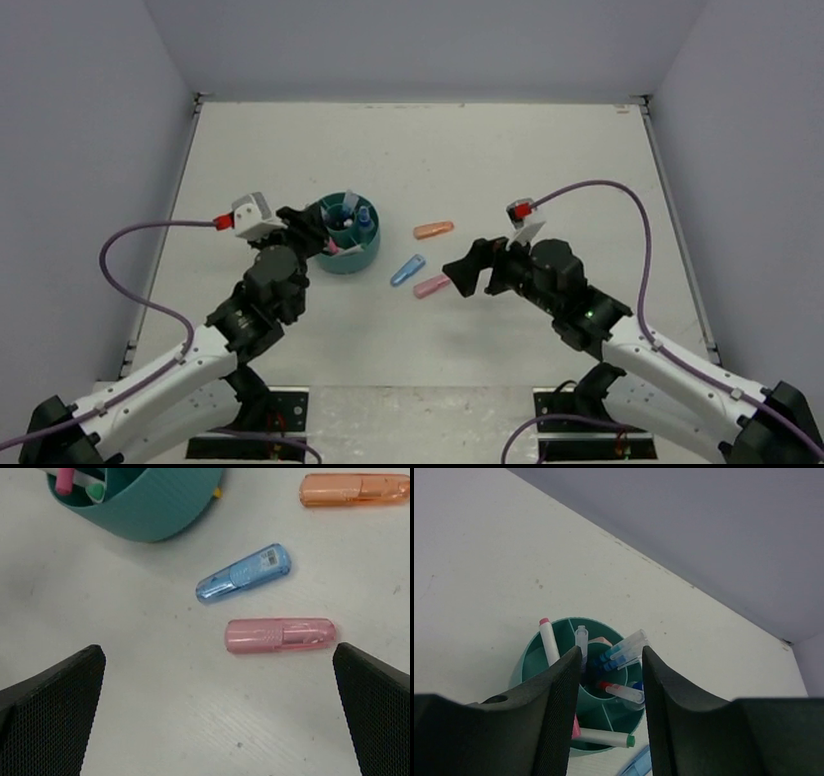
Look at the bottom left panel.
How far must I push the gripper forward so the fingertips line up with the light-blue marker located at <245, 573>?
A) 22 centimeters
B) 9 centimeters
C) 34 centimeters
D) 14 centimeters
D
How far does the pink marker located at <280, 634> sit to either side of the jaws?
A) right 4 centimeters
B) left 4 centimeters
A
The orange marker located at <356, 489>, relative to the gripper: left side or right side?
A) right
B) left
A
